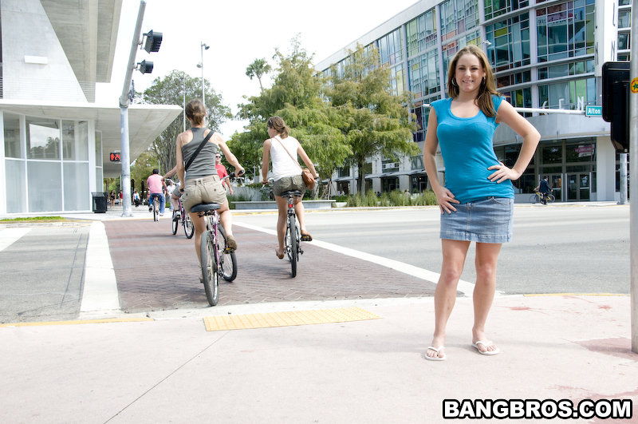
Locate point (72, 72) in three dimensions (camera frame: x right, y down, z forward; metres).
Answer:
(-12.43, -7.03, 26.20)

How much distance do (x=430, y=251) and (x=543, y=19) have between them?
34977 mm

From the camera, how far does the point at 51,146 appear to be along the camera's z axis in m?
25.1

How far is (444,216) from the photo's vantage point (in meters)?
3.21

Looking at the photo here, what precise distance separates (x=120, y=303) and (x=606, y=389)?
4109 mm

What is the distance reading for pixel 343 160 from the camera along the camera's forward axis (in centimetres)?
3556

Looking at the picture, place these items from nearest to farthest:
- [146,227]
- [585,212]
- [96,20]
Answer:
[146,227] < [585,212] < [96,20]

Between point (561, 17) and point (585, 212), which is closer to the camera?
point (585, 212)

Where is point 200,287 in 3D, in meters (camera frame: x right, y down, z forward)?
(-1.30, 0.83, 5.72)

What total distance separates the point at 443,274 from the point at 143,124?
2795cm

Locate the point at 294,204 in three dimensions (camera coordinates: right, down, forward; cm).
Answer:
(-30, -10, 642)

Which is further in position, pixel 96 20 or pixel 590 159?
pixel 590 159

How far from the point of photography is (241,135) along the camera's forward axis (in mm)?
33438

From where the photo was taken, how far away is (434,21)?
47.4 m

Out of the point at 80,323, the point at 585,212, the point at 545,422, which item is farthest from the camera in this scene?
the point at 585,212

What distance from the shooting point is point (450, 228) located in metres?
3.17

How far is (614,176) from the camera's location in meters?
36.5

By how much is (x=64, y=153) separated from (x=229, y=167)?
33.7 meters

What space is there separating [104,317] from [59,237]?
896cm

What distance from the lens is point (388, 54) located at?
55.1 m

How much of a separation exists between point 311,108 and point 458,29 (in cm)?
1841

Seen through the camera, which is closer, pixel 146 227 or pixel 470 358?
pixel 470 358

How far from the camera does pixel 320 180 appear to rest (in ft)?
121
